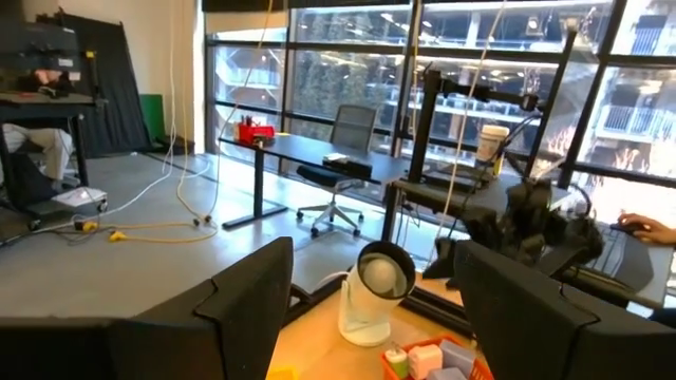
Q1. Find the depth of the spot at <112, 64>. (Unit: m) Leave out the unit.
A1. 4.16

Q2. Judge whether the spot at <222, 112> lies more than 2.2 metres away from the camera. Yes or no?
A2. yes

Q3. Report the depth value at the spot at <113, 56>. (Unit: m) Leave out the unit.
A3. 4.16

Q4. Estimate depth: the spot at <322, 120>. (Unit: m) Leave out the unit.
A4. 3.98

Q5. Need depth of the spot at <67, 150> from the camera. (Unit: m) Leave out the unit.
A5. 2.95

